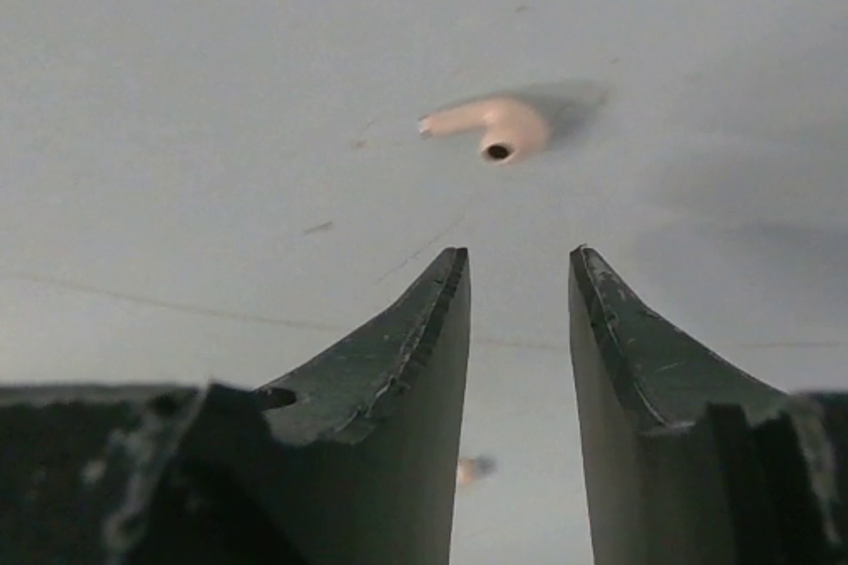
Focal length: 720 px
> Going 3 centimetres along the direction the fingers point: short of the pale earbud at pixel 517,128 still?
Yes.
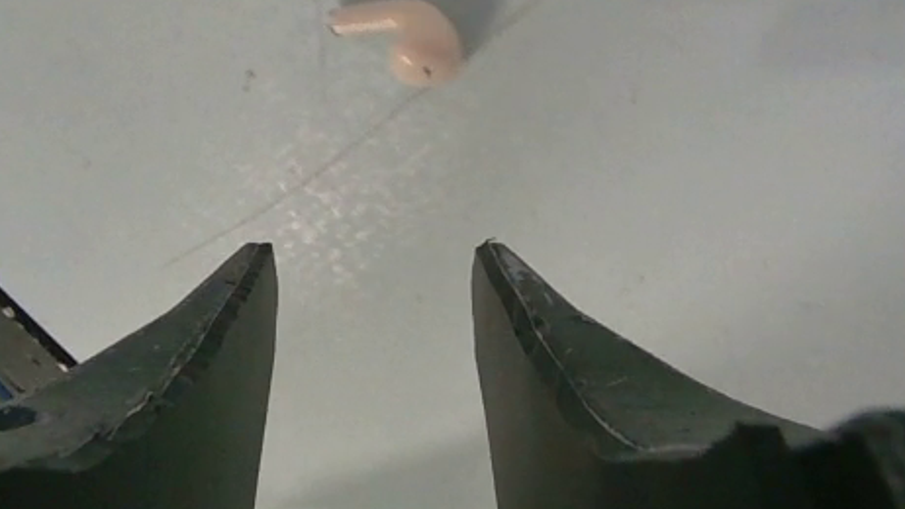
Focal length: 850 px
> Going 8 centimetres along the direction the fingers point: short of the earbud at pixel 424,55 still?
No.
